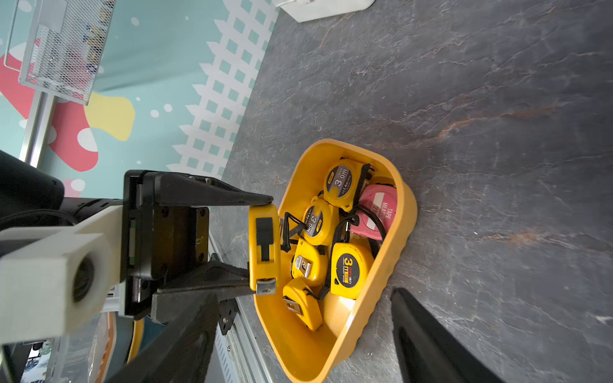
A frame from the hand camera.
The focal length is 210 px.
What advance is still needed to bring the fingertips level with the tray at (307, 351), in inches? 3.3 in from the fingertips.
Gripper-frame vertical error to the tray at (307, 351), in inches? The up/down move of the end effector in its own frame that lines it up with the tray at (307, 351) is 7.6 in down.
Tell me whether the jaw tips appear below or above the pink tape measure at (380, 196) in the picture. In the picture, the jaw tips are below the pink tape measure at (380, 196).
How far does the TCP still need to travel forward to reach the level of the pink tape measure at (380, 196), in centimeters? Roughly 15.2 cm ahead of the tips.
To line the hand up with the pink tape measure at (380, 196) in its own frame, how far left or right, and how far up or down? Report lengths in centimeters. It's 8.7 cm to the right and 3.2 cm down in the gripper's frame.
